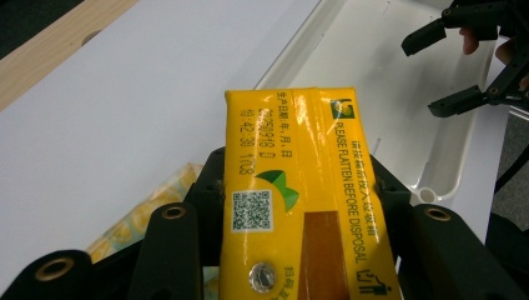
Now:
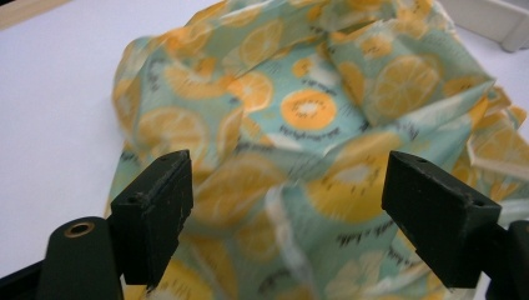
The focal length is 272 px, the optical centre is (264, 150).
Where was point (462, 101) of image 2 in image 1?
out of view
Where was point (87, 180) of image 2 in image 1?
out of view
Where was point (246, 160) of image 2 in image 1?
out of view
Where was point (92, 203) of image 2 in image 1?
out of view
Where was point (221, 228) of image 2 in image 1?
out of view
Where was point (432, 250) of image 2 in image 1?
on the gripper
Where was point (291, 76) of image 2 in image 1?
out of view
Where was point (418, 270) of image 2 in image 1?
out of view
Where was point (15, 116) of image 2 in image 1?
out of view
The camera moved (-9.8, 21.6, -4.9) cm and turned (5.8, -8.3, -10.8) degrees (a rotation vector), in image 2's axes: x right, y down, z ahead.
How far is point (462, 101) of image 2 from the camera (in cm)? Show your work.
Match in image 1: out of view, so can't triangulate
Depth by eye ~ 14.8 cm
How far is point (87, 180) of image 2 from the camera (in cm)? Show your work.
Match in image 1: out of view, so can't triangulate
Depth by eye ~ 20.3 cm
